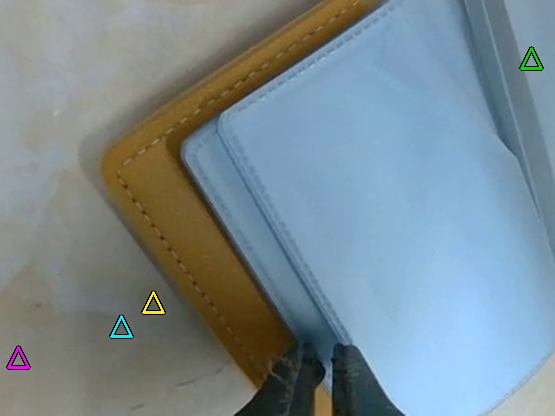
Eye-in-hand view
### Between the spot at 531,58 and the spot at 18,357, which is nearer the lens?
spot at 18,357

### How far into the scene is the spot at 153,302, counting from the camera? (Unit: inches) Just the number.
5.3

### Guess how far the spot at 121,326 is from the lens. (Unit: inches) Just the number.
5.3

